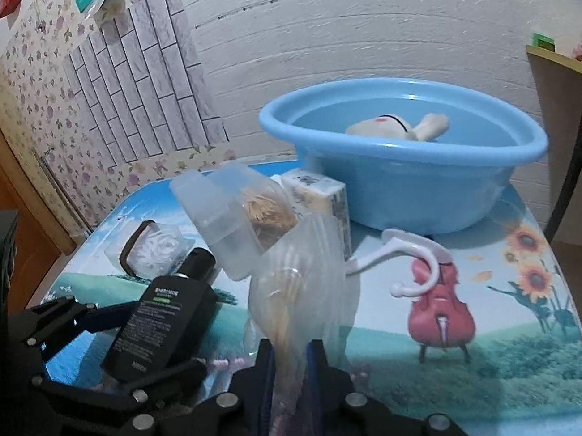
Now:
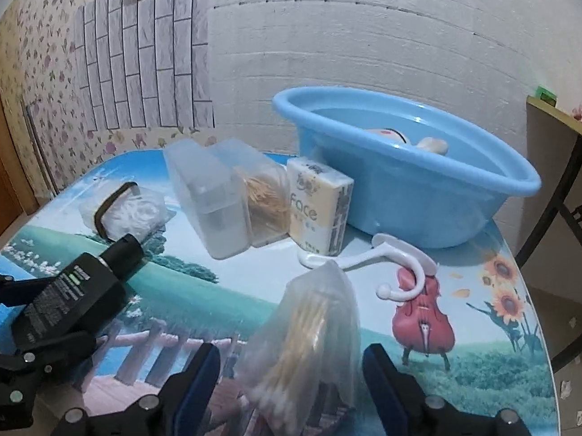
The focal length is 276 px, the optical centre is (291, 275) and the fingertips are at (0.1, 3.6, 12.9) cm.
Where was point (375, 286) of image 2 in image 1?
[388, 285]
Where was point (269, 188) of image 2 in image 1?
[273, 204]
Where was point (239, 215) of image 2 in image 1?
[247, 236]
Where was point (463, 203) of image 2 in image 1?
[470, 182]
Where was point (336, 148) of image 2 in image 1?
[326, 155]
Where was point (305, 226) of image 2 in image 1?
[310, 235]
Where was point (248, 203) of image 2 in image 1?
[253, 224]
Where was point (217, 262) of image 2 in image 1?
[236, 283]
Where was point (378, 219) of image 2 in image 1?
[385, 215]
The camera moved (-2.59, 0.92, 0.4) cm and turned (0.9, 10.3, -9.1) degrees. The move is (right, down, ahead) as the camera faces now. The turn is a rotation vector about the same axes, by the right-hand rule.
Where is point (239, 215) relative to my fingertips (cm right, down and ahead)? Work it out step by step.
Same point in image 1: (247, 236)
Lens distortion: small
Corrected for the turn = (247, 236) rotated by (-0.9, -10.3, 9.1) degrees = (201, 228)
Disparity in x = 201 - 239 = -38 px
Pixels from centre = 201 - 291 = -90 px
Depth = (focal length · move right - pixels from centre · move ahead) / disparity = (276 · (-2.59) - (-90) · 0.4) / (-38) = (-714.84 - (-36)) / (-38) = -678.84 / (-38) = 17.9 cm
Right of the camera ≈ -3.5 cm
Down from the camera ≈ -4.0 cm
From the fingertips = (right, down, depth) - fingertips = (-3.5, -4.0, 17.9) - (0.1, 3.6, 12.9) = (-3.6, -7.6, 5.0) cm
Between the fingers? no
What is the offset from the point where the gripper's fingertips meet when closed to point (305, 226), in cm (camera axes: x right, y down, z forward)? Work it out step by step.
Same point in image 1: (310, 235)
Lens distortion: small
Corrected for the turn = (310, 235) rotated by (-0.9, -10.3, 9.1) degrees = (266, 239)
Disparity in x = 266 - 305 = -39 px
Pixels from centre = 266 - 291 = -25 px
Depth = (focal length · move right - pixels from centre · move ahead) / disparity = (276 · (-2.59) - (-25) · 0.4) / (-39) = (-714.84 - (-10)) / (-39) = -704.84 / (-39) = 18.1 cm
Right of the camera = (x - centre x) · depth / focal length = (305 - 291) · 18.1 / 276 = 0.9 cm
Down from the camera = (y - centre y) · depth / focal length = (226 - 275) · 18.1 / 276 = -3.2 cm
From the fingertips = (right, down, depth) - fingertips = (0.9, -3.2, 18.1) - (0.1, 3.6, 12.9) = (0.8, -6.8, 5.2) cm
Between the fingers? no
